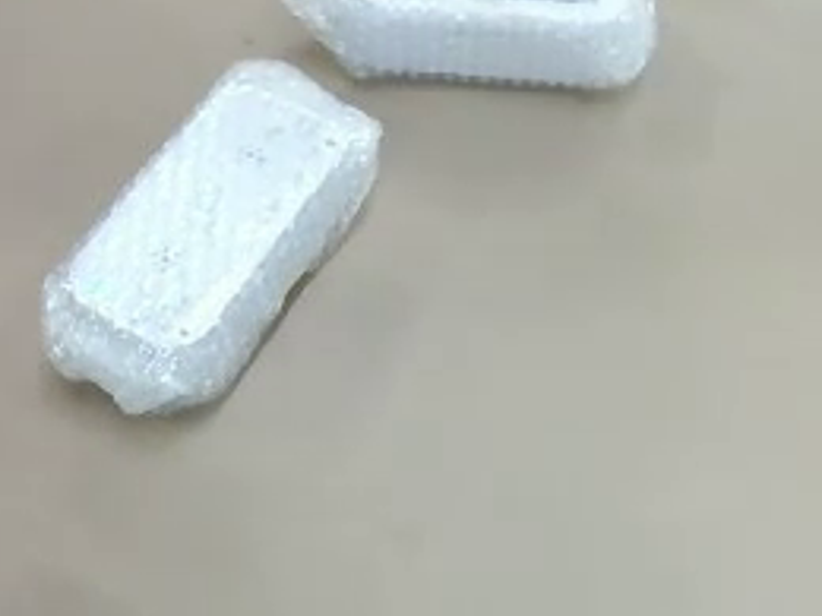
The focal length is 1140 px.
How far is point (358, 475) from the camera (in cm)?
49.0
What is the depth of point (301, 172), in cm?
49.2
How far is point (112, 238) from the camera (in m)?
0.48
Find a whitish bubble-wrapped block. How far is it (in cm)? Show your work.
Position in the image: (159, 308)
Opposite edges: (134, 183), (285, 297)
Size in pixels = √((285 - 134)² + (297 - 183)²) = 189 px
Actual size ≈ 8.4 cm
Distance from the camera = focal length · actual size / size in pixels = 1140 · 8.4 / 189 = 50.7 cm
